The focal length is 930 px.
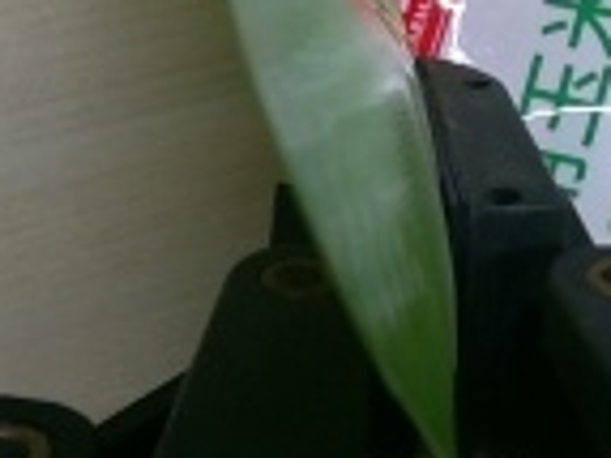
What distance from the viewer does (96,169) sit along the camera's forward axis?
12.7 centimetres

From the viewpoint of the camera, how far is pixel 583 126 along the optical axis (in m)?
0.12

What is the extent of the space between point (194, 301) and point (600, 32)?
65 mm

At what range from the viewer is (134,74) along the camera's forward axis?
0.430 ft

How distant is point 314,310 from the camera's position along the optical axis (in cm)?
7.7

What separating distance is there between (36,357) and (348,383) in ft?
0.21

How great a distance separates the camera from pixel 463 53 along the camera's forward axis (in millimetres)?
117

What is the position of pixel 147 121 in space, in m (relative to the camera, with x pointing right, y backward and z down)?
(-0.022, -0.130, -0.015)

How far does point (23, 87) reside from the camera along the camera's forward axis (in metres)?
0.13

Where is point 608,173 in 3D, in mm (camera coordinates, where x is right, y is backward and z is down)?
(39, -119, -7)

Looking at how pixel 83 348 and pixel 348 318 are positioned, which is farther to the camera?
pixel 83 348

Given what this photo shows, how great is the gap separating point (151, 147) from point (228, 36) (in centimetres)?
2.1

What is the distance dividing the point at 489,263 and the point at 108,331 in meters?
0.06

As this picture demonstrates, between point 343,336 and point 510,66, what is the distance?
0.194 feet

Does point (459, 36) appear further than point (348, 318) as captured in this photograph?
Yes

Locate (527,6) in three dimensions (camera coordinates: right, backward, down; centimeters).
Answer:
(3.0, -12.2, -3.0)

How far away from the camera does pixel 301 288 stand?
8.0 centimetres

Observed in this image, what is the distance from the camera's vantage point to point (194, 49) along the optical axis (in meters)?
0.13

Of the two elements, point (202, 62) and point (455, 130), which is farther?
point (202, 62)

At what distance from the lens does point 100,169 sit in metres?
0.13
